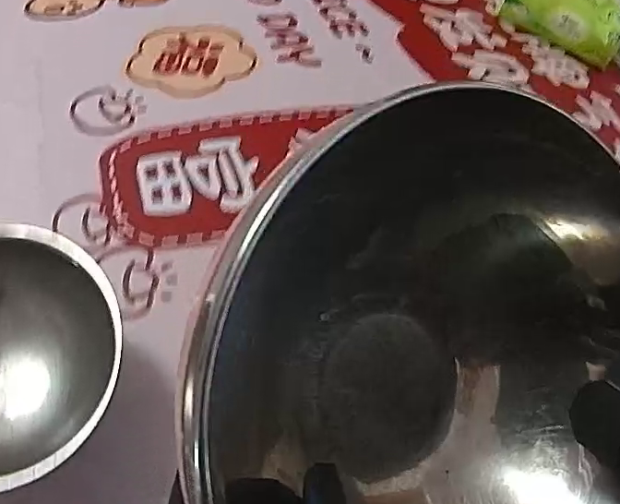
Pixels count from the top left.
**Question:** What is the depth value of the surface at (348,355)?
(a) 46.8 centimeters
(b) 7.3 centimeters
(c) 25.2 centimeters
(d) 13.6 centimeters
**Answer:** d

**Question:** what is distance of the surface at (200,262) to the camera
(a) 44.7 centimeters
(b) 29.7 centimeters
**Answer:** b

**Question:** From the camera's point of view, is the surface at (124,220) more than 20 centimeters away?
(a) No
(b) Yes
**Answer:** b

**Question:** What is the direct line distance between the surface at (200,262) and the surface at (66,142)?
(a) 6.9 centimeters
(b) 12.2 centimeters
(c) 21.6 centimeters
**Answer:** b

